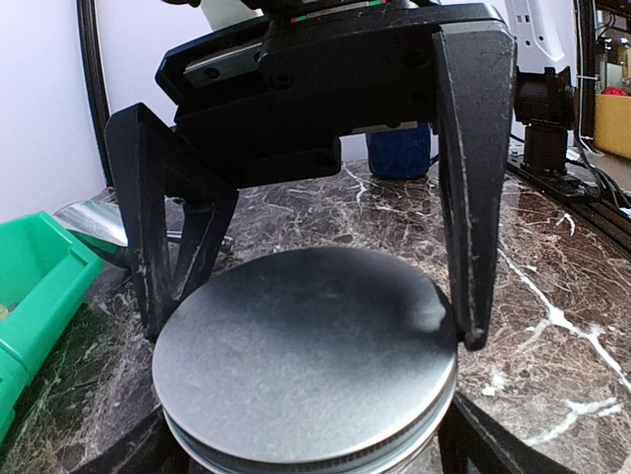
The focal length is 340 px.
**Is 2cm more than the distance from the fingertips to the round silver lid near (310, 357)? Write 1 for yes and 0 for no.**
0

